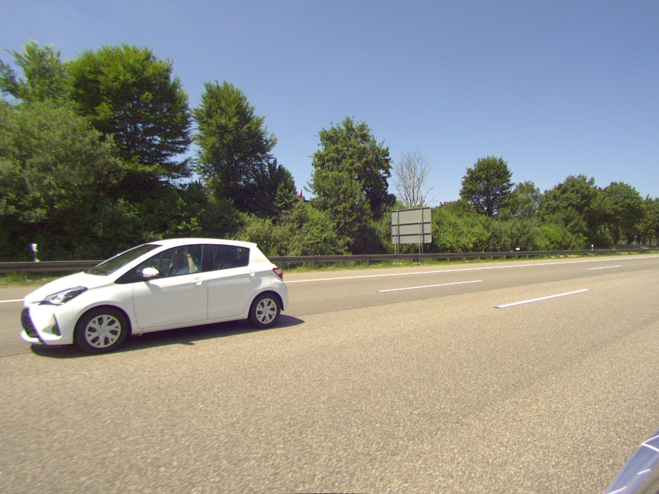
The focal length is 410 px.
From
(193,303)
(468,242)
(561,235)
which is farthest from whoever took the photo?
(561,235)

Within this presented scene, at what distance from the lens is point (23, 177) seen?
1720 centimetres

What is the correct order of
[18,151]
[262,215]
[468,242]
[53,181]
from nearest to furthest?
[53,181] < [18,151] < [262,215] < [468,242]

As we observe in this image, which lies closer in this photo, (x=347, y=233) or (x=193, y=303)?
(x=193, y=303)

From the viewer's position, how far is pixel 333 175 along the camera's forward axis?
29.8 m

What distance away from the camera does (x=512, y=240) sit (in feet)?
141

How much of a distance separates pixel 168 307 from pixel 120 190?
1862cm

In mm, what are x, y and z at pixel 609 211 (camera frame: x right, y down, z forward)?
(47006, -5725, 69039)

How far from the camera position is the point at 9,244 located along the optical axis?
17539 millimetres

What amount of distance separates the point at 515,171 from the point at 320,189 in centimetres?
2783

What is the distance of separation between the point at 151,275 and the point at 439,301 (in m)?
6.89

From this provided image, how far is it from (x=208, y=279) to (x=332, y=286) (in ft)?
24.3

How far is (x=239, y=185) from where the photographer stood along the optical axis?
30816 millimetres

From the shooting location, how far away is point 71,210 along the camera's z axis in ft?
62.7

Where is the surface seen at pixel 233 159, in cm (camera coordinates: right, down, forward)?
(-661, -578, 2797)

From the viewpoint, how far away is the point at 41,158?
17815 millimetres

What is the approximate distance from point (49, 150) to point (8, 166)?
167 centimetres

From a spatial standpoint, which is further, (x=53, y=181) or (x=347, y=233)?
(x=347, y=233)

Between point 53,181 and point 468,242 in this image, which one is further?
point 468,242

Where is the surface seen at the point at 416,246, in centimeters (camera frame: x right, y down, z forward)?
(732, -4, 3441)

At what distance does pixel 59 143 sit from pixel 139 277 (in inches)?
653

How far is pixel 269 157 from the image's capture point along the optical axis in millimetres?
30913

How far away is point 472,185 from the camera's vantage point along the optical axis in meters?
47.3
